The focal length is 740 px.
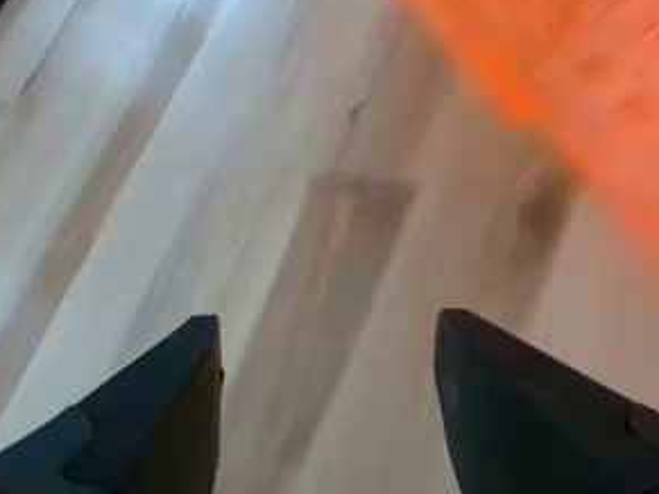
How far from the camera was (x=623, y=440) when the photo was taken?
0.230 ft

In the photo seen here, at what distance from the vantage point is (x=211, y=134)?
274 mm

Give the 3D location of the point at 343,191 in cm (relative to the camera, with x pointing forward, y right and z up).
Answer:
(22.6, 0.4, 1.7)

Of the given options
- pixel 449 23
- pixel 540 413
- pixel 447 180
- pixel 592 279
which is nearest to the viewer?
pixel 540 413

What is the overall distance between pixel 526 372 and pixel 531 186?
115 millimetres

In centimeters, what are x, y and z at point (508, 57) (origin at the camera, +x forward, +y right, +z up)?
(21.5, 5.1, 5.5)

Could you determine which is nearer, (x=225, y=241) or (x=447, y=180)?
(x=447, y=180)

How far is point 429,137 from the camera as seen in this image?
0.218 metres

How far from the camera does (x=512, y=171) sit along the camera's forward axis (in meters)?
0.199

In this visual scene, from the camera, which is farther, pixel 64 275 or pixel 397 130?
pixel 64 275

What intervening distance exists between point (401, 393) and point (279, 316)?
0.158 feet

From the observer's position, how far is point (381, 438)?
0.599 ft

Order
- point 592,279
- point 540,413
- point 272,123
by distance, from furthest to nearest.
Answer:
point 272,123, point 592,279, point 540,413

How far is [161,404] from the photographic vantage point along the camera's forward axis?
7.4 centimetres

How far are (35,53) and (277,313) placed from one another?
26.5 centimetres

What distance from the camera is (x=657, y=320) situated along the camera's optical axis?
0.533ft

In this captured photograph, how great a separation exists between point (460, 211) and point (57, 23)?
0.298m

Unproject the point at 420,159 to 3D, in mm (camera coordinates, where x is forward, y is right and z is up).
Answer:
(217, 26, 26)

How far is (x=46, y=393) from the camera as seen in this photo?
25.6cm

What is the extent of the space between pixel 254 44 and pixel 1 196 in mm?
150

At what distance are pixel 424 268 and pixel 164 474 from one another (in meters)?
0.137

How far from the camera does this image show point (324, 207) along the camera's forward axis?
0.746ft

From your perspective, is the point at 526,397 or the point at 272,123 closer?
the point at 526,397
